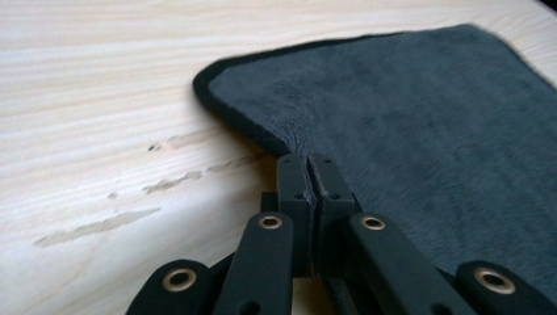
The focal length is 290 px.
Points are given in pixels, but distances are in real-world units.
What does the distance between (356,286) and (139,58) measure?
0.631 feet

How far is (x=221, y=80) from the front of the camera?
0.192 m

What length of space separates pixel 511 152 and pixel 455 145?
5.6 cm

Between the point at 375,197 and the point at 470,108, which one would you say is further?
the point at 470,108

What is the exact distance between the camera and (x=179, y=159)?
6.11 inches

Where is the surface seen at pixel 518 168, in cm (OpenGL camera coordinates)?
(18.6, -0.8, -22.0)

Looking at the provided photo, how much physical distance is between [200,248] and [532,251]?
7.97 inches

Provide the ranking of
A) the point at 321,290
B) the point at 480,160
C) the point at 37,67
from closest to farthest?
the point at 321,290 < the point at 37,67 < the point at 480,160

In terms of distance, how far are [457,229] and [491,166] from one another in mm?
74

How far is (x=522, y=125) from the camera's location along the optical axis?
254 millimetres

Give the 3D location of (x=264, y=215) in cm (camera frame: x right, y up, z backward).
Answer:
(-0.4, -1.5, -7.3)

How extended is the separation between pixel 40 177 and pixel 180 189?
6.3 cm

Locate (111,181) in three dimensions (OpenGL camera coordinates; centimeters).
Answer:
(-8.2, -1.2, -13.9)

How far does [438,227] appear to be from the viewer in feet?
0.567

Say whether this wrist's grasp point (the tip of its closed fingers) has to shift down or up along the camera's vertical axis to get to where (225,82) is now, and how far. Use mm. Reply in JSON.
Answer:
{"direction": "up", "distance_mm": 59}

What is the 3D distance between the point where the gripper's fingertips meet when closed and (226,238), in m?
0.053

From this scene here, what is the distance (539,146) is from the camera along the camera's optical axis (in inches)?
9.53

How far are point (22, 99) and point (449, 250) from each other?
25.3 cm

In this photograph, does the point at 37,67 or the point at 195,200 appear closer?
the point at 195,200

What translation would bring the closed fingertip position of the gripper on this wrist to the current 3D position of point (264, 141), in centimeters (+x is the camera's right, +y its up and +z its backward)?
(-1.7, 1.7, -4.3)

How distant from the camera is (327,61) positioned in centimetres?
23.5

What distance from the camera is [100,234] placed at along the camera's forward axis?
125 millimetres

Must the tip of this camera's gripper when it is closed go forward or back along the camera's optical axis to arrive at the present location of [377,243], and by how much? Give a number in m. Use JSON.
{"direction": "back", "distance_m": 0.050}

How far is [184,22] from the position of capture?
0.732ft

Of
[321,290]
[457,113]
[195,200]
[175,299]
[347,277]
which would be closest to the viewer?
[175,299]

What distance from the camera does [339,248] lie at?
8.0cm

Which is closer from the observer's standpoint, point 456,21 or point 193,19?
point 193,19
